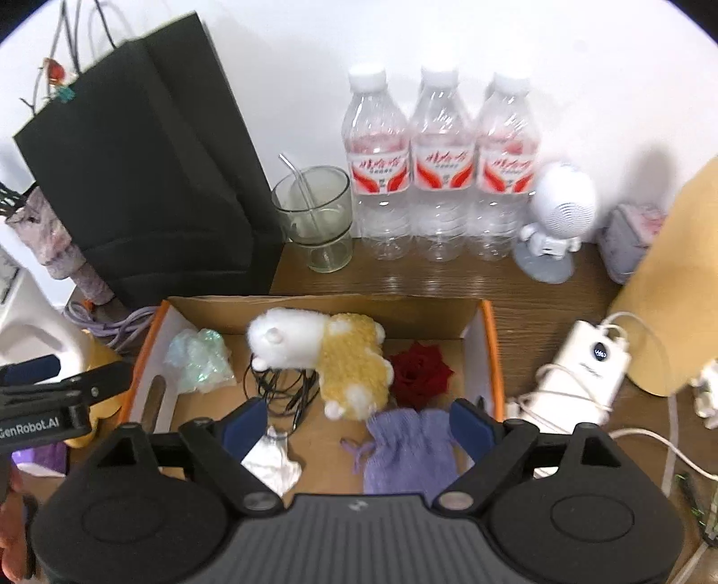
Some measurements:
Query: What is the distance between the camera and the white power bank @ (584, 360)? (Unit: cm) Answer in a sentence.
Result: The white power bank @ (584, 360) lies at roughly 25.4 cm from the camera.
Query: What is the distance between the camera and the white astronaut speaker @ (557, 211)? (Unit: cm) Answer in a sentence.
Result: The white astronaut speaker @ (557, 211) lies at roughly 27.9 cm from the camera.
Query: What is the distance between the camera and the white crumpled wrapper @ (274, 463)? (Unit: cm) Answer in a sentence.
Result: The white crumpled wrapper @ (274, 463) lies at roughly 26.5 cm from the camera.
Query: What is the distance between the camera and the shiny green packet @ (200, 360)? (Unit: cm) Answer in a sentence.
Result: The shiny green packet @ (200, 360) lies at roughly 29.7 cm from the camera.
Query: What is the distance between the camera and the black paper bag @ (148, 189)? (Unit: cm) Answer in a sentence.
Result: The black paper bag @ (148, 189) lies at roughly 24.7 cm from the camera.
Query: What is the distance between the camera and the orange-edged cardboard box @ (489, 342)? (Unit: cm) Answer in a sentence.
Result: The orange-edged cardboard box @ (489, 342) lies at roughly 24.8 cm from the camera.
